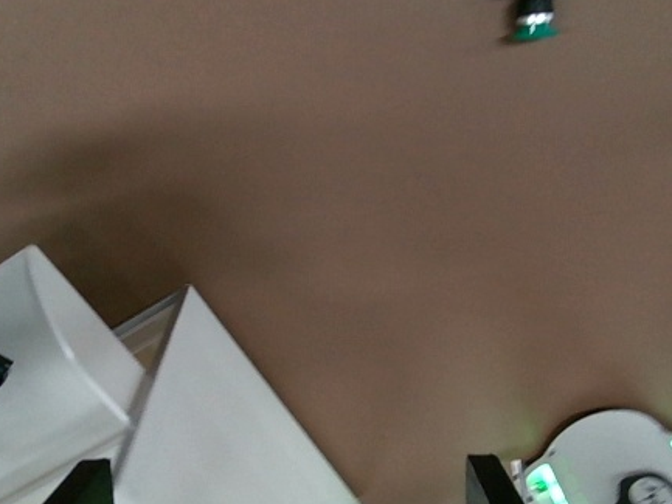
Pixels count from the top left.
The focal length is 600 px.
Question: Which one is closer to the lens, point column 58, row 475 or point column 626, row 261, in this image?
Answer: point column 58, row 475

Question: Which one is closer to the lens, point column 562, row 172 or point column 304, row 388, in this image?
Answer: point column 562, row 172

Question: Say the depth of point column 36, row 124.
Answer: approximately 0.530 m

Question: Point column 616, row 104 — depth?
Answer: approximately 0.545 m

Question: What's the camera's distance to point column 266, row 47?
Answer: approximately 0.513 m

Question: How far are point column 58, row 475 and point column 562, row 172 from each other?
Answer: approximately 0.506 m

